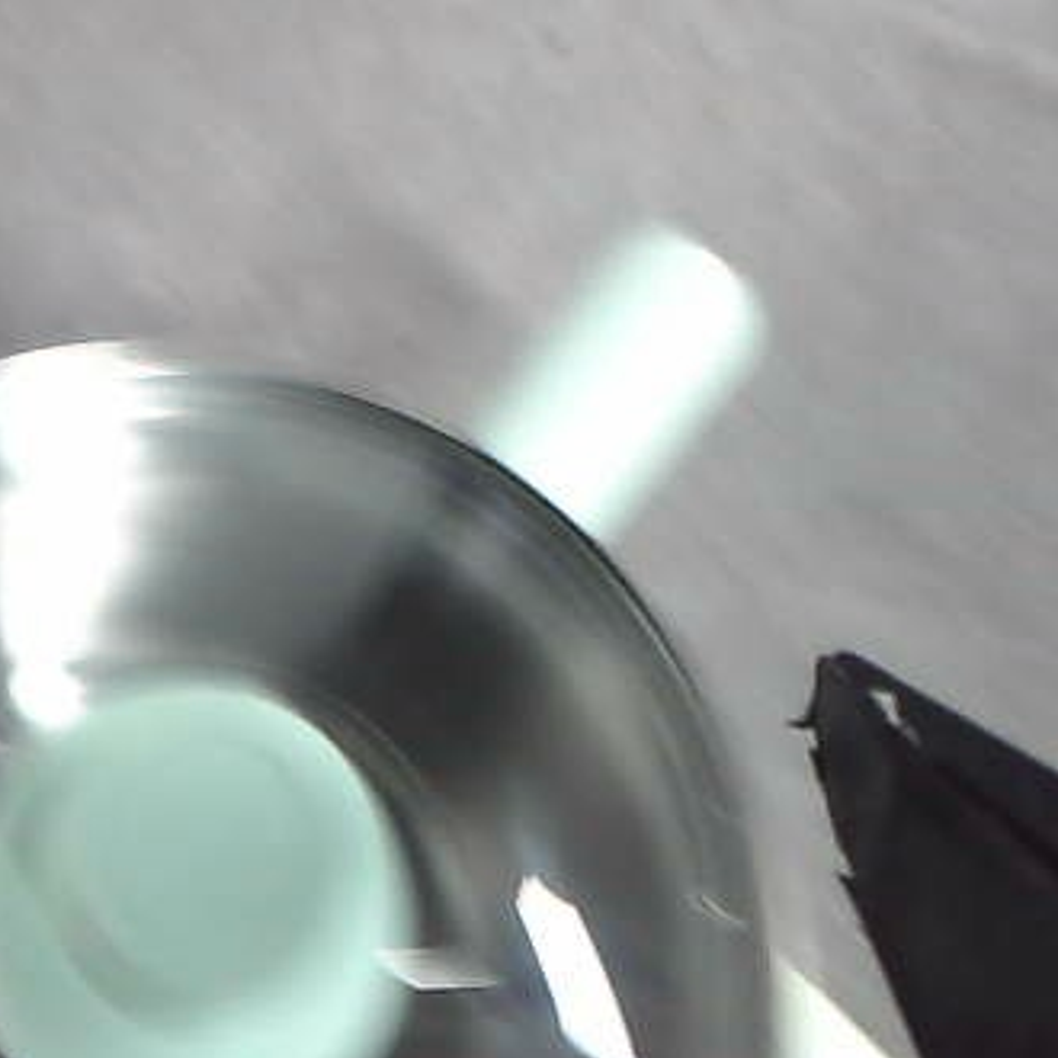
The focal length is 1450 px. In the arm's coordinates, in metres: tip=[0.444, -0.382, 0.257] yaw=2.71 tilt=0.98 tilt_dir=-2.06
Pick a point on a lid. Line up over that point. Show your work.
Lid: pixel (200, 777)
Spot straight below the gripper: (288, 861)
Gap right in the image ≈ -0.010 m
Gap up in the image ≈ 0.009 m
Image right, in the arm's axes = (cos(yaw), sin(yaw)) = (cos(2.71), sin(2.71)) = (-0.908, 0.418)
Image up, in the arm's axes = (-sin(yaw), cos(yaw)) = (-0.418, -0.908)
Move = gap right * image right + gap up * image up = -0.010 * (-0.908, 0.418) + 0.009 * (-0.418, -0.908) = (0.005, -0.012) m
New position = tip + move = (0.444, -0.382) + (0.005, -0.012) = (0.449, -0.394) m
Distance to move = sqrt(0.005^2 + (-0.012)^2) = 0.013 m
Lined up before moving (within 0.02 m)? 0.013 < 0.02, so yes
